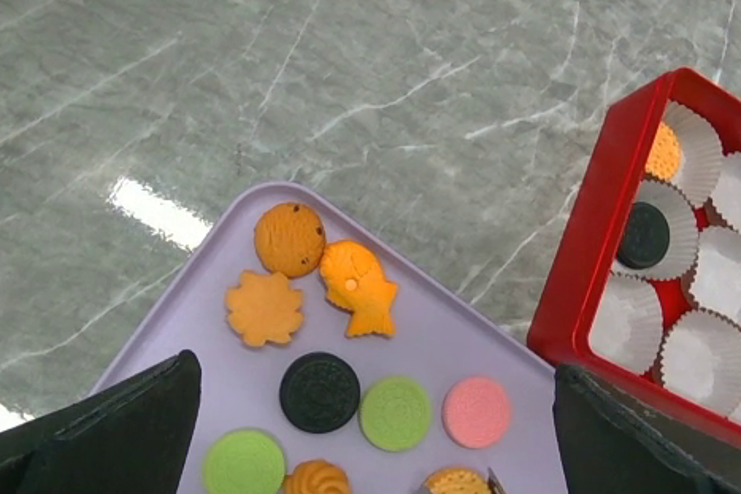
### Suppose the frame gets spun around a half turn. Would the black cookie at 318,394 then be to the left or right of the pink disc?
right

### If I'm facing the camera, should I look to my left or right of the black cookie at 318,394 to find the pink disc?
left

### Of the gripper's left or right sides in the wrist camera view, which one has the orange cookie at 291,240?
left

